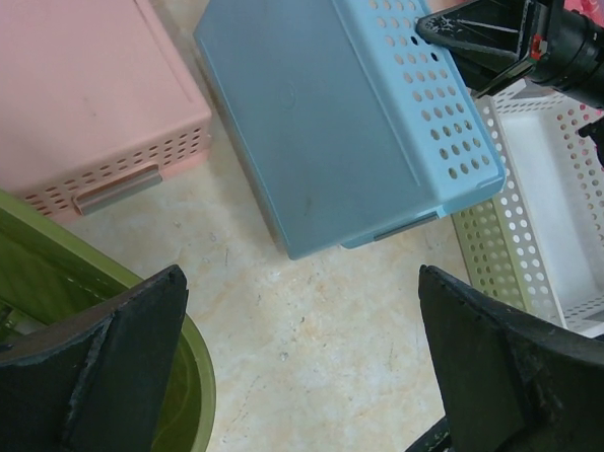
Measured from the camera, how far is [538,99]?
520mm

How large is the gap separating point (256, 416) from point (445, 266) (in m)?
0.294

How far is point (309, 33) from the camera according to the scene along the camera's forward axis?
0.293 m

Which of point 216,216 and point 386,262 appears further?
point 386,262

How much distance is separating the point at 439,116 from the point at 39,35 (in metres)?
0.319

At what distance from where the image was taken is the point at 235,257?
1.373ft

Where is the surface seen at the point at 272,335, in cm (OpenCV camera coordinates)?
(-3.1, 11.6, 41.6)

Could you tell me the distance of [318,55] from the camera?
0.293m

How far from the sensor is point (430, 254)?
0.508 metres

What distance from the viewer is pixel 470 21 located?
0.304 metres

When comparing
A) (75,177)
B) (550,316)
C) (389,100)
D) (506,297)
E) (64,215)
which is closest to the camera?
(389,100)

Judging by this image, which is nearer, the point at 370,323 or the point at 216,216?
the point at 216,216

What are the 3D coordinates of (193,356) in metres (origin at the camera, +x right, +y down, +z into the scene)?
(-0.062, 0.075, 0.226)

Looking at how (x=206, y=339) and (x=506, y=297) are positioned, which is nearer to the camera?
(x=206, y=339)

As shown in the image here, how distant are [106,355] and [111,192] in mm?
320

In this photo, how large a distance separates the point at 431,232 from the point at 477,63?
24.7cm

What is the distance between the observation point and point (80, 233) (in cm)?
37.2

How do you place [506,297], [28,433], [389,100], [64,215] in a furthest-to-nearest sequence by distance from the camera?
[506,297] > [64,215] > [389,100] > [28,433]

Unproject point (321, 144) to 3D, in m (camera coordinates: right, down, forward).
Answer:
(0.015, -0.065, 0.317)

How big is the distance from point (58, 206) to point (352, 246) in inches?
10.31

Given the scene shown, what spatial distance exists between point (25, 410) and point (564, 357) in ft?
0.294

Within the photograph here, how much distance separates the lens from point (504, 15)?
0.310 m

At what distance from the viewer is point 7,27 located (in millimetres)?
308
